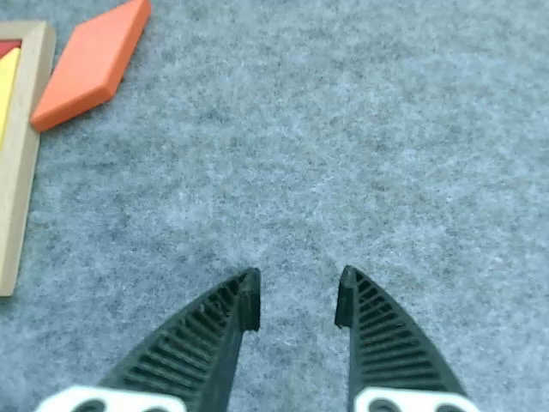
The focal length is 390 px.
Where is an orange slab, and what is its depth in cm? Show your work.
Position in the image: (94, 59)
Endpoints: (64, 51), (120, 78)
Apparent size = √((120 − 64)² + (78 − 51)²) = 62 px
Actual size ≈ 2.7 cm
Distance = focal length × actual size ÷ apparent size = 390 × 2.7 ÷ 62 = 17.0 cm
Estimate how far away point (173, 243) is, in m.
0.152
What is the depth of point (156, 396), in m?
0.075
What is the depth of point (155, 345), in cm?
9.0
